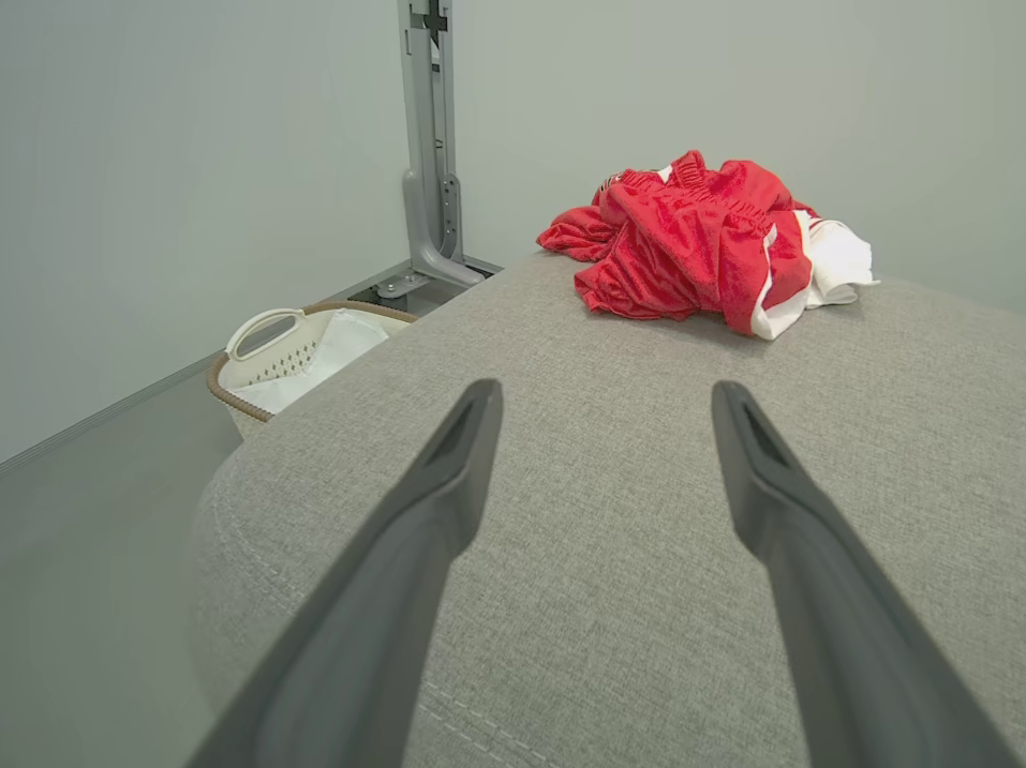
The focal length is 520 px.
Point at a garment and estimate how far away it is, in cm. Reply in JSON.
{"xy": [698, 237], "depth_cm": 32.1}
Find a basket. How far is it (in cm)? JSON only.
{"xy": [283, 355], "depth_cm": 69.4}
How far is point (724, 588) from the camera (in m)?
0.209
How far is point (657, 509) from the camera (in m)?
0.234
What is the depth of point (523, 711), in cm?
18.0
